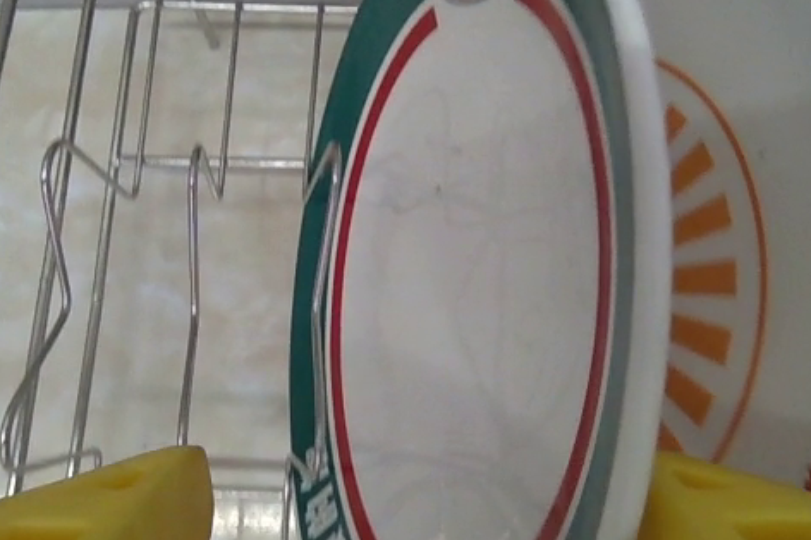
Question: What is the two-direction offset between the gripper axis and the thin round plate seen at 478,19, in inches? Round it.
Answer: Right: 1 inch, up: 2 inches.

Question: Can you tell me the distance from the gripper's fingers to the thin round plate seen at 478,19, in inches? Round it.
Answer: ~3 inches.

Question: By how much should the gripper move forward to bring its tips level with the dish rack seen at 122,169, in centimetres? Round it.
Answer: ~18 centimetres.

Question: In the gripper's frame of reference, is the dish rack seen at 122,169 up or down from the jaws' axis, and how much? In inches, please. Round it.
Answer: Move the gripper 1 inch down.

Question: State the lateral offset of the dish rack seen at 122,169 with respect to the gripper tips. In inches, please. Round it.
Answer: Left: 4 inches.

